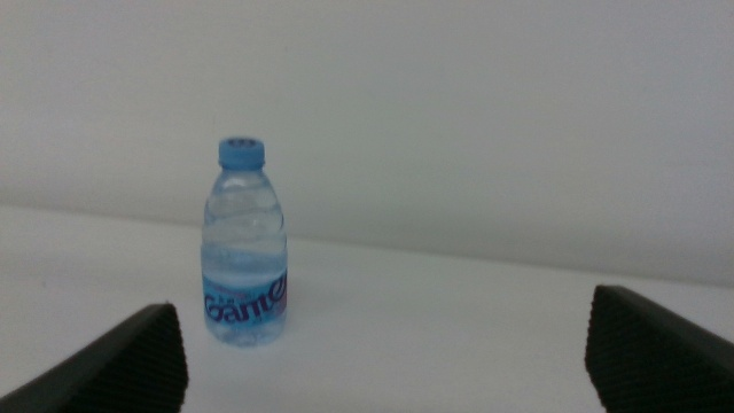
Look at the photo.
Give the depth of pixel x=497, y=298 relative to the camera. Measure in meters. I'd estimate 0.525 m.
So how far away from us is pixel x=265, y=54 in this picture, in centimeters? I'd estimate 57.0 cm.
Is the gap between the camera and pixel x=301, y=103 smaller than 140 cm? Yes
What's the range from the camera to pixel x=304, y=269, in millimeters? It's 545 mm away.
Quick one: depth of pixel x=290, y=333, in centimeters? Pixel x=290, y=333 sits about 44.4 cm away.
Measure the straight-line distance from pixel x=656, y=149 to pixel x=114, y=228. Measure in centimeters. roughly 60.8 cm
